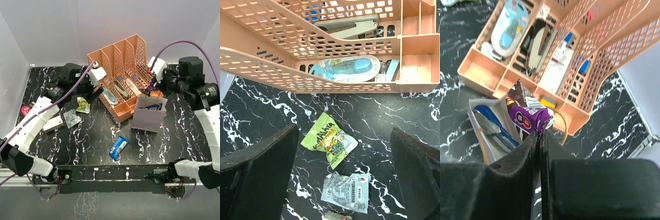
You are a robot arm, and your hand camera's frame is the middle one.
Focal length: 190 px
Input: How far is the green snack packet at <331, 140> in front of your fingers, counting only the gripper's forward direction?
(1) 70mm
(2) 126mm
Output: (2) 126mm
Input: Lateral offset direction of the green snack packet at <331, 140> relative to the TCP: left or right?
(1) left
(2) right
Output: (1) left
